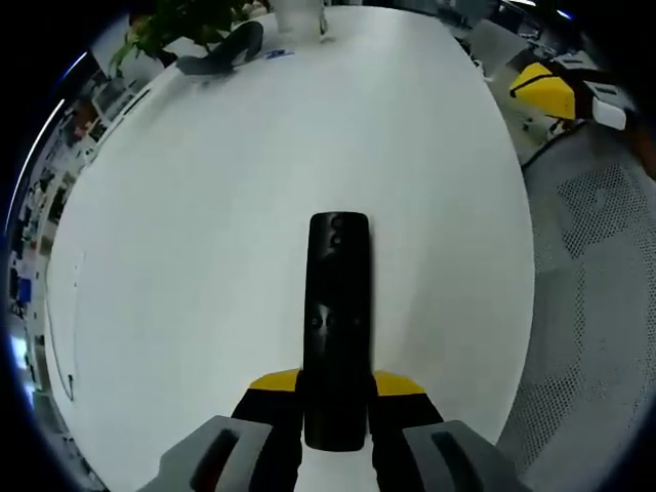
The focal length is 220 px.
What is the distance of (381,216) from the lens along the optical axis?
0.490 feet

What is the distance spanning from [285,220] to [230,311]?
7.6 cm

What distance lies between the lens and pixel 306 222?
150mm

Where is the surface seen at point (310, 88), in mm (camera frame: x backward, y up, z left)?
(-196, 209, 35)

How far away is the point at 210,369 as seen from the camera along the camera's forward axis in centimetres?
12.6

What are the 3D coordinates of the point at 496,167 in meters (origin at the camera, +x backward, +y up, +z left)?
(-0.159, 0.095, -0.157)

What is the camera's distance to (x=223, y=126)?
0.612ft

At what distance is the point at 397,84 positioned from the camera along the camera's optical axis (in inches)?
7.71

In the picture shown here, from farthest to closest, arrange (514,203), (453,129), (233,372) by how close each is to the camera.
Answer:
(453,129)
(514,203)
(233,372)

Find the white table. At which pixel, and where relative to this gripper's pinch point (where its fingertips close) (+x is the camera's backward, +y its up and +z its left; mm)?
[205,226], offset (-30, 81, 109)

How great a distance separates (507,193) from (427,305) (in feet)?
0.453

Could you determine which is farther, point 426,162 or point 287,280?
point 426,162

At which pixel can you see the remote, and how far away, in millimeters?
(337, 308), 112 millimeters

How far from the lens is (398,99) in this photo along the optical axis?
0.610 ft

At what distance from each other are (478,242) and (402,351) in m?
0.099

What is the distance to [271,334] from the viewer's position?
0.433 ft

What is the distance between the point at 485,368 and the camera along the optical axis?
11.7cm

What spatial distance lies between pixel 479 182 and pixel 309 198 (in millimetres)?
149
